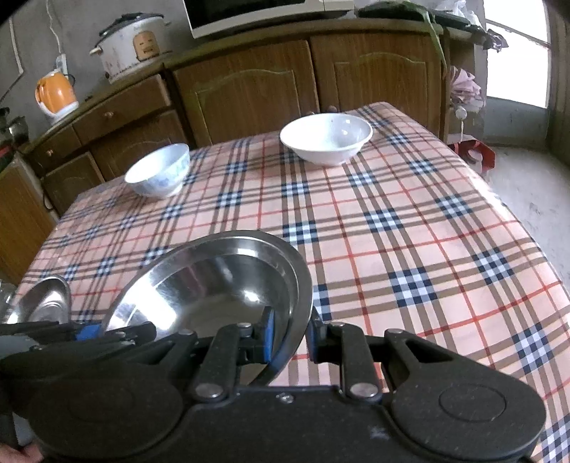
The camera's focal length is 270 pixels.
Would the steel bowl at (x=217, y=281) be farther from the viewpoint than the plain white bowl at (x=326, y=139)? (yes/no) no
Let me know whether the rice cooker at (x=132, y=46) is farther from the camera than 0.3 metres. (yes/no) yes
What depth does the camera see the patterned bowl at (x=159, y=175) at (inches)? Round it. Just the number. 15
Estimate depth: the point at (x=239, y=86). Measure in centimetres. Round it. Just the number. 60
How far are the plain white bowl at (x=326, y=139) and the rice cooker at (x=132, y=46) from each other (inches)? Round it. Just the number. 30
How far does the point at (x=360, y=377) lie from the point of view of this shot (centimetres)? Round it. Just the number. 6
